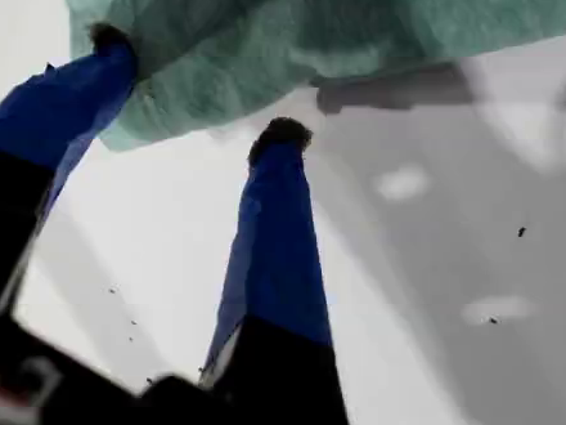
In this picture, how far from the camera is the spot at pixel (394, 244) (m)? Maybe 0.175 metres.
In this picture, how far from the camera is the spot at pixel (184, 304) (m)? Maybe 0.231 metres.
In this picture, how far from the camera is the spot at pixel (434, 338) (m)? Maybe 0.190 metres.
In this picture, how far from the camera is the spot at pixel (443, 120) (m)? Maybe 0.149 metres.
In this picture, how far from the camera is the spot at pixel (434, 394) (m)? Maybe 0.203 metres.
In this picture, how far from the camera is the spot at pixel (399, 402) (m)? Maybe 0.212 metres.
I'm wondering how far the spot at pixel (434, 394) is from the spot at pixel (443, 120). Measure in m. Roughly 0.095 metres.
